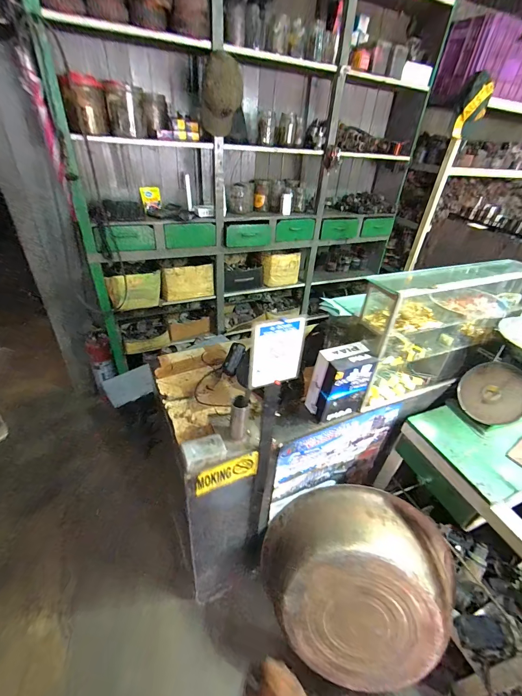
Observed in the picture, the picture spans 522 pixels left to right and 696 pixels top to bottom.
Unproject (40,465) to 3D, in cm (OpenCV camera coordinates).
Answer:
(-116.7, 62.5, 164.8)

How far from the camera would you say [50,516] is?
151.8 centimetres

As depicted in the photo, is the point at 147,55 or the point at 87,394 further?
the point at 87,394

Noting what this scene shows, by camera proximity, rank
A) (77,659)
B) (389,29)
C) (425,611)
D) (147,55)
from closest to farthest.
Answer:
1. (425,611)
2. (77,659)
3. (147,55)
4. (389,29)

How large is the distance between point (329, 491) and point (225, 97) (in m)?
1.60

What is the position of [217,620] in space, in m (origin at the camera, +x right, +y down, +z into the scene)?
(-0.171, 1.078, 1.233)

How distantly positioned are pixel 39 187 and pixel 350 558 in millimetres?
2031

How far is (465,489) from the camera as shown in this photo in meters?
0.94

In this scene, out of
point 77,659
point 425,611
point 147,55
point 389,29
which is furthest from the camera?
point 389,29

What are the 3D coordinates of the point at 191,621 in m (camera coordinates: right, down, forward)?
(-0.276, 1.080, 1.229)

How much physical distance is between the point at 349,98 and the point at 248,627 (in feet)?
9.21

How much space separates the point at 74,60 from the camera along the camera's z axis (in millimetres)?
1258

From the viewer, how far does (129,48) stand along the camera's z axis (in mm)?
1349

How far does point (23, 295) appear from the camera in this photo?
203.7cm

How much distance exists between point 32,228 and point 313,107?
1.68 metres

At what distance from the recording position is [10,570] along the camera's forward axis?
4.341ft

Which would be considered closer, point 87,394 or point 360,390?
point 360,390

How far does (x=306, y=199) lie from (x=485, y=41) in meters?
1.22

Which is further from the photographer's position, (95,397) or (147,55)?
(95,397)

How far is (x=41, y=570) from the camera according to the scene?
4.380ft

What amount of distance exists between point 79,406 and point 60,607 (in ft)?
3.86

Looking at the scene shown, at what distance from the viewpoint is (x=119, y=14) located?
1180 mm

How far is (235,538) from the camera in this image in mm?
1070
